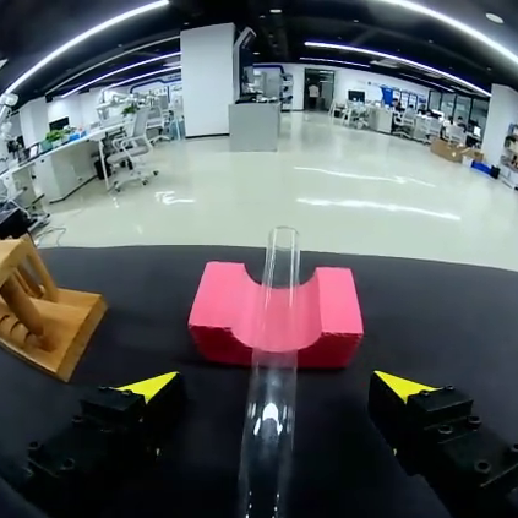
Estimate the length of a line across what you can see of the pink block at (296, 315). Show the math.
True size ~ 8.0 cm
Endpoints: (192, 311), (362, 319)
Size in pixels = sqrt((362 - 192)**2 + (319 - 311)**2) = 170 px
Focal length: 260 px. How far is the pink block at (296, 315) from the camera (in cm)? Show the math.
Depth = focal length * true size / size in pixels = 260 * 8.0 / 170 = 12.2 cm
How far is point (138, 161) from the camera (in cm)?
268.3
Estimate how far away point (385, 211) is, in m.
2.12
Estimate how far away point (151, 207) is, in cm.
200.7
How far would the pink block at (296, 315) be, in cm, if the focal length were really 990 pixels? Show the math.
Depth = focal length * true size / size in pixels = 990 * 8.0 / 170 = 46.6 cm
